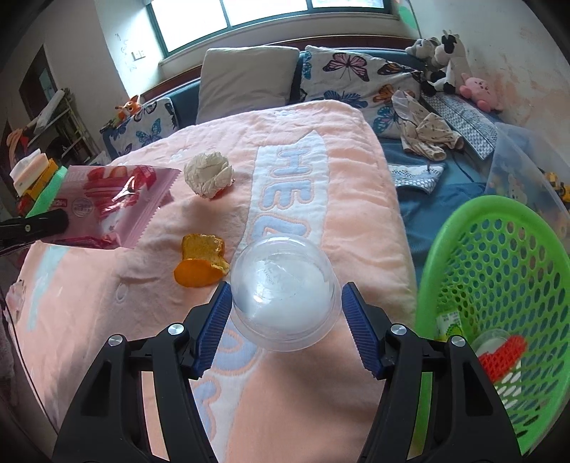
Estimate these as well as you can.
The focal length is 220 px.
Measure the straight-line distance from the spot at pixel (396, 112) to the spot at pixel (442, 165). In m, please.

The distance is about 0.307 meters.

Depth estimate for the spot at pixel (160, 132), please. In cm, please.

Approximately 103.9 centimeters.

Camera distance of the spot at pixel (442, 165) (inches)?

Maybe 23.8 inches.

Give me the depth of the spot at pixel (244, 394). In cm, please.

Looks like 11.5 centimeters.

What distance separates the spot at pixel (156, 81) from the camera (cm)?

It's roughly 132.0 centimeters from the lens.

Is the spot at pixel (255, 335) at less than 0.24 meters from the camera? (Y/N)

Y.

